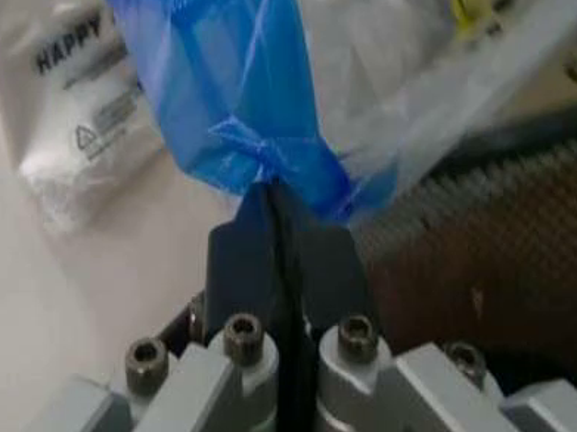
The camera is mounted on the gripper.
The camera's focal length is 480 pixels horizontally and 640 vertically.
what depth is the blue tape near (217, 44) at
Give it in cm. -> 13.4
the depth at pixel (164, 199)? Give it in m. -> 0.499
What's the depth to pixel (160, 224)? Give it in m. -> 0.500
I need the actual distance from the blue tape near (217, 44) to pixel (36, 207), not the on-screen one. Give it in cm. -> 31.9
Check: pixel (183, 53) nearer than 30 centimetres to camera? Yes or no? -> Yes.
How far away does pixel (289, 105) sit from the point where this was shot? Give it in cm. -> 13.6
